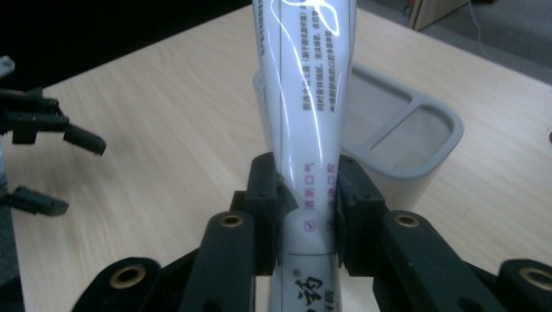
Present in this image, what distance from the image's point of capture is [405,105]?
207 millimetres

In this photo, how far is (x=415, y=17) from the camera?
5.366ft

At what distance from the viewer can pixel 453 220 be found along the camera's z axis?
0.855 ft

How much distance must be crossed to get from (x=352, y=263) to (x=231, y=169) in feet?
0.813

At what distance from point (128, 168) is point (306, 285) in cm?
30.4

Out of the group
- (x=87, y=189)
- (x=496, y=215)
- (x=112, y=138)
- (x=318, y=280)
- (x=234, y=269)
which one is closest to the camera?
(x=234, y=269)

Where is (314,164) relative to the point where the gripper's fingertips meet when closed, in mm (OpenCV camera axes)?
(3, -4, -27)

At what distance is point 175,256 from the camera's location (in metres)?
0.259

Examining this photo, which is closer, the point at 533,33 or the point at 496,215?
the point at 496,215

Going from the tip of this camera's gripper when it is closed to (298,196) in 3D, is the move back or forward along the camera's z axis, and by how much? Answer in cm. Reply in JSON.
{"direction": "back", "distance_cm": 2.6}

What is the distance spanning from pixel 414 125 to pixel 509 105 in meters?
0.244

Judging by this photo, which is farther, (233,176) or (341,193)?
(233,176)

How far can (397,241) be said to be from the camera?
0.062 metres

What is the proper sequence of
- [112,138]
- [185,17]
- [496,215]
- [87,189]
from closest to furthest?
[496,215] → [87,189] → [112,138] → [185,17]

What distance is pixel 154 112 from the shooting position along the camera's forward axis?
38.3cm

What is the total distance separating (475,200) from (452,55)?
9.86 inches

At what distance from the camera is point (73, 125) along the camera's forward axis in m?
0.296

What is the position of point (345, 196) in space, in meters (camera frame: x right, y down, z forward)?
(0.020, 0.012, 0.081)

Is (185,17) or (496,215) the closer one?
(496,215)

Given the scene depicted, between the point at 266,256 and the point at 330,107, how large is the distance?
47 mm

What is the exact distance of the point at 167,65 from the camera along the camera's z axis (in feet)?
1.481

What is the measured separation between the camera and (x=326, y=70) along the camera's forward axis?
0.085m

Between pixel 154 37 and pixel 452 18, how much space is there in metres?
1.892

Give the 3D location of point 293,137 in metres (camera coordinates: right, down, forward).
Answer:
(0.005, -0.006, 0.086)

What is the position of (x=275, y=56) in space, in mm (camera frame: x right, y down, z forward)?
(0, -30, 85)

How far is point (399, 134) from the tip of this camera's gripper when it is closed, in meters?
0.115

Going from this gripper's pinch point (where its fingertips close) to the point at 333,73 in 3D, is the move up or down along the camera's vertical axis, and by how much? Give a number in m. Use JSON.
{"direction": "up", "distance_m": 0.031}
